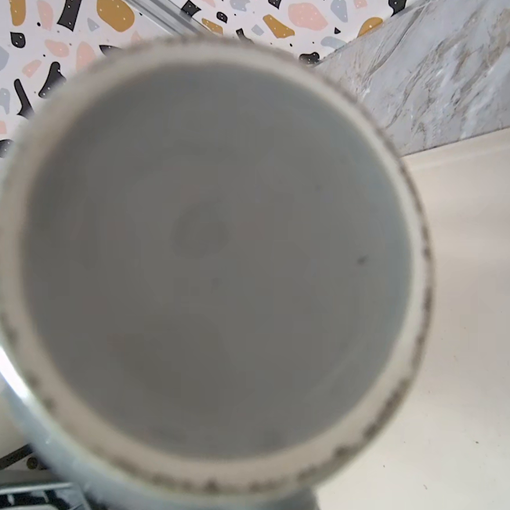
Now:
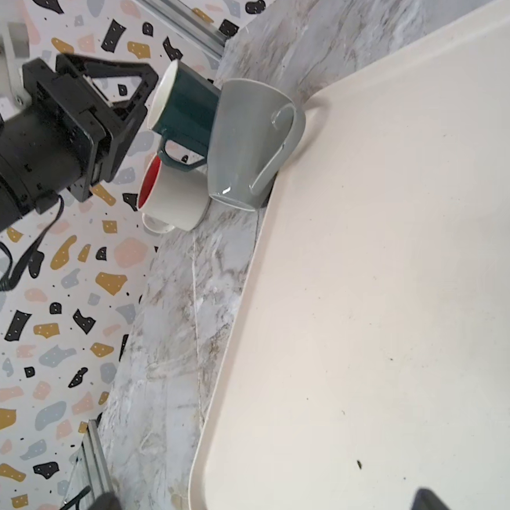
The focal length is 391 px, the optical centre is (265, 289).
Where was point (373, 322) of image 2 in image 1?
[455, 401]
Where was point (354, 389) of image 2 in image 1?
[436, 465]
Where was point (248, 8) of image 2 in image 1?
[302, 59]
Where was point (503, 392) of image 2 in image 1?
out of view
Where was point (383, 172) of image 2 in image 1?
[461, 253]
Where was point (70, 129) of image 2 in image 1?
moved
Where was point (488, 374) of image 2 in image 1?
out of view
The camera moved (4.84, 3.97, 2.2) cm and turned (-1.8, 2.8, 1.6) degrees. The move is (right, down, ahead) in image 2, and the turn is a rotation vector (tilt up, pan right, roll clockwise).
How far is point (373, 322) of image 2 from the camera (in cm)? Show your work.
Same point in image 1: (455, 401)
Lens distortion: small, but non-square pixels can throw off triangulation
Estimated depth ~ 25.2 cm
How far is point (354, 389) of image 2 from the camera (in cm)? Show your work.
Same point in image 1: (436, 465)
Lens distortion: small, but non-square pixels can throw off triangulation
Estimated depth ~ 25.0 cm
